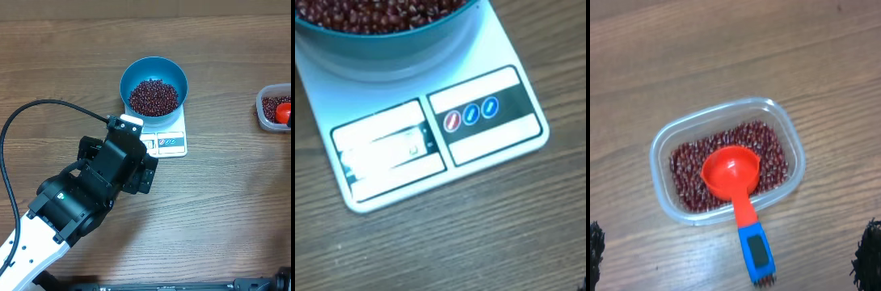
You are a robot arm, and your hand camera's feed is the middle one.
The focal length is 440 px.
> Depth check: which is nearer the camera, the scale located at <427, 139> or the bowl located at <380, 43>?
Weighing the scale located at <427, 139> against the bowl located at <380, 43> for camera distance, the nearer is the bowl.
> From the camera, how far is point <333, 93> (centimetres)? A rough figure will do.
The distance from the camera to point <333, 93> is 31 cm.
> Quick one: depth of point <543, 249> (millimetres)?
The range from the camera to point <543, 249> is 314 mm.
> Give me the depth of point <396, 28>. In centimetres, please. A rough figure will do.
In camera coordinates, point <396, 28> has a depth of 28 cm.
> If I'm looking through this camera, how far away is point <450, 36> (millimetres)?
Point <450, 36> sits 309 mm from the camera.
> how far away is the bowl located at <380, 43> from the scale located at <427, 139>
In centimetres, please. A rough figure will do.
As the crow flies, the scale located at <427, 139> to the bowl located at <380, 43> is 9 cm.
